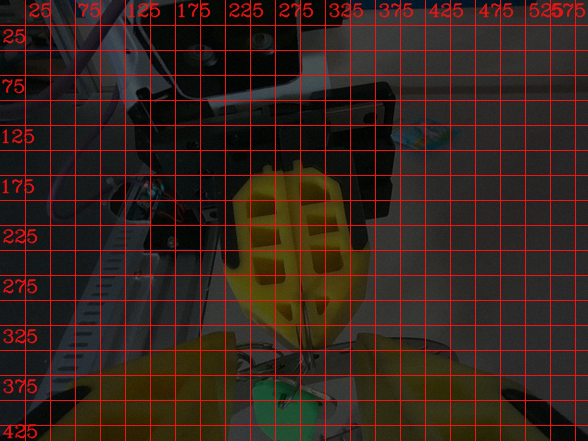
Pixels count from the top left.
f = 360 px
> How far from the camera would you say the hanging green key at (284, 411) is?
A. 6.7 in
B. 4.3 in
B
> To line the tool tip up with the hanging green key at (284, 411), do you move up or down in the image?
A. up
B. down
B
